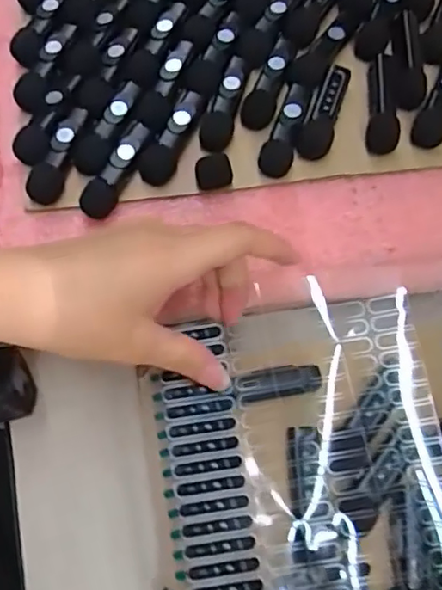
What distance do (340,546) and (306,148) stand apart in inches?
8.56

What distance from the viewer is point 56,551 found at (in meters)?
0.292

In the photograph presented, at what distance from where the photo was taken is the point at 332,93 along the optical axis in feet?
1.165

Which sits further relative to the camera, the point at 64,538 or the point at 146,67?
the point at 146,67

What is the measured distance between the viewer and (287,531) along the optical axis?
26.5 cm

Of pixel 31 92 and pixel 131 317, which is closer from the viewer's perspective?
pixel 131 317

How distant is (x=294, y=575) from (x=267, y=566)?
1.3 cm

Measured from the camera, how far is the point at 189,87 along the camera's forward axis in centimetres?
35.2

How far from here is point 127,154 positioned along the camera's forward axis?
33.3 cm

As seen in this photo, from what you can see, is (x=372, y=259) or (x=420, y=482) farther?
(x=372, y=259)

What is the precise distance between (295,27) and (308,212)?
0.123 m

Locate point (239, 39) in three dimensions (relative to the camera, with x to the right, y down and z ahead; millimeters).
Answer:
(11, -160, 363)

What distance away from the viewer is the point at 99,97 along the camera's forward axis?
344 mm

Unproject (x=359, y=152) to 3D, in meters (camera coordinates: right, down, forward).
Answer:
(0.083, -0.086, 0.353)

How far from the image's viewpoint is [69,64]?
353mm

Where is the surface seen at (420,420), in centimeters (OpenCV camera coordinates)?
(9.4, 5.9, 27.6)

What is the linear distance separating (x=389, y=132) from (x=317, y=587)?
0.821ft

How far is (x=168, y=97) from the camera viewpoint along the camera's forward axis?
1.148 ft

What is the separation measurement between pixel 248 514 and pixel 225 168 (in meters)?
0.193

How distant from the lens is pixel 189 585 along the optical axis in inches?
10.05

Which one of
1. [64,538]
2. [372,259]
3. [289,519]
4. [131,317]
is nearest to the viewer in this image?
[131,317]

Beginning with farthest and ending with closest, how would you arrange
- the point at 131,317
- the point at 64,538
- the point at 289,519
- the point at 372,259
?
the point at 372,259 → the point at 64,538 → the point at 289,519 → the point at 131,317

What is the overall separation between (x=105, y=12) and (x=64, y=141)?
9.6 centimetres
